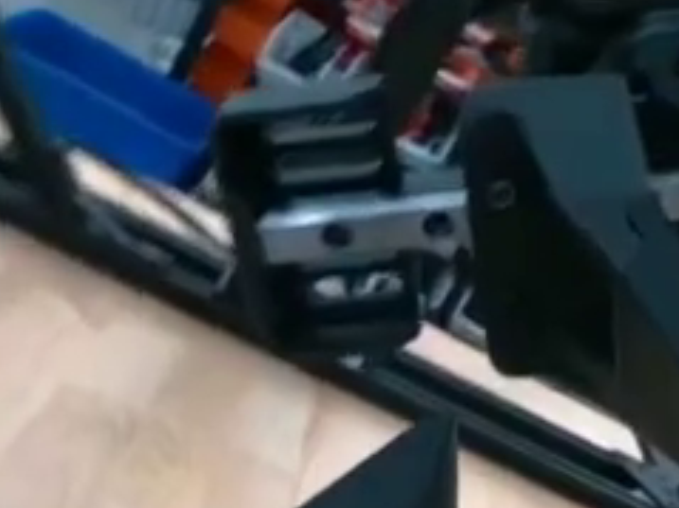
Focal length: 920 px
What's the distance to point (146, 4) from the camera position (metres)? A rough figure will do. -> 2.66 metres
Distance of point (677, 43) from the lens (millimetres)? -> 171 millimetres
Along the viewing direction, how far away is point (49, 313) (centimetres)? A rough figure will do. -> 59 centimetres
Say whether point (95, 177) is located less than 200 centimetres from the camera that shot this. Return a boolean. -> True
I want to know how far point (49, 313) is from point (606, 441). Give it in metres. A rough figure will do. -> 0.47 metres
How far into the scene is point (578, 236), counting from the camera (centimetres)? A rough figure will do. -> 14 centimetres
